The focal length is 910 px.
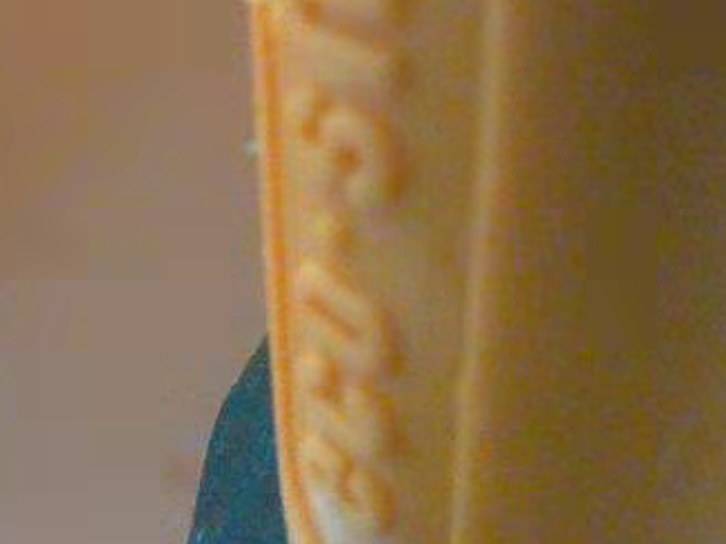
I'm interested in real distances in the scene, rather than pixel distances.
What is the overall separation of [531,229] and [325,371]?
21 millimetres

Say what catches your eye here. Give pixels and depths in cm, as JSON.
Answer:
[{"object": "broom handle", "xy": [551, 154], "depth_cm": 4.7}]

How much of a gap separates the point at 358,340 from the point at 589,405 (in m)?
0.016

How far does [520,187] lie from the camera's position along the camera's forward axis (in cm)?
4.9

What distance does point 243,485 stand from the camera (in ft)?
0.246

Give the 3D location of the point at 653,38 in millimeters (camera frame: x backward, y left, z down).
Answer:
(-43, -14, -11)

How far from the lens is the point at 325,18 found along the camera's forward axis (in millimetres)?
53

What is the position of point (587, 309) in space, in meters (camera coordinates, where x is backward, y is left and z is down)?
(-0.051, -0.013, 0.002)

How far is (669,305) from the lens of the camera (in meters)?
0.050

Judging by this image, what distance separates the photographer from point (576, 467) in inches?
2.20

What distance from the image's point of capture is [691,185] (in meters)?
0.046

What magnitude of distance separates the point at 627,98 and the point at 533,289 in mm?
12

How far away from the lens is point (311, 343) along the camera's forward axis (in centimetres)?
6.4

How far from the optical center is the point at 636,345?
51 mm
